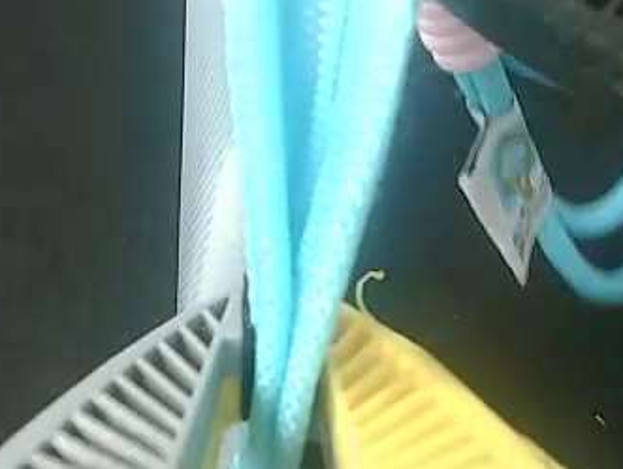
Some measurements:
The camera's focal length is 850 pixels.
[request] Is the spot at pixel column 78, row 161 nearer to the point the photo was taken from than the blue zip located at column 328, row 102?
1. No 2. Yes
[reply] 1
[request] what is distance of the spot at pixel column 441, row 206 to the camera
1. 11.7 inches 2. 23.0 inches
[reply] 1
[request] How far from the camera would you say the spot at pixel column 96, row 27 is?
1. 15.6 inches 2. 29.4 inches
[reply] 1
